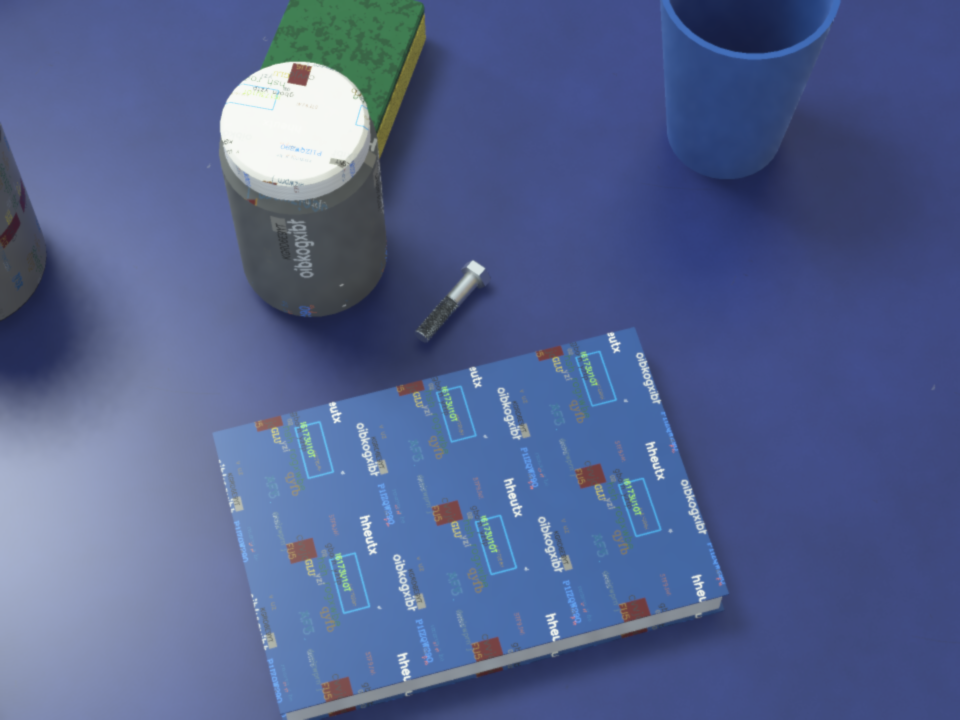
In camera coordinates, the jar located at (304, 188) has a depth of 860 mm.
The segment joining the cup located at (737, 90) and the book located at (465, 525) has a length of 224 mm.
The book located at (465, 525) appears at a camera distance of 890 mm.
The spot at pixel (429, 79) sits 1020 mm from the camera.
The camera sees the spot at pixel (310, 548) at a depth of 885 mm.
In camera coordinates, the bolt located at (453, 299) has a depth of 952 mm.
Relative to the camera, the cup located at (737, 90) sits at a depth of 911 mm.
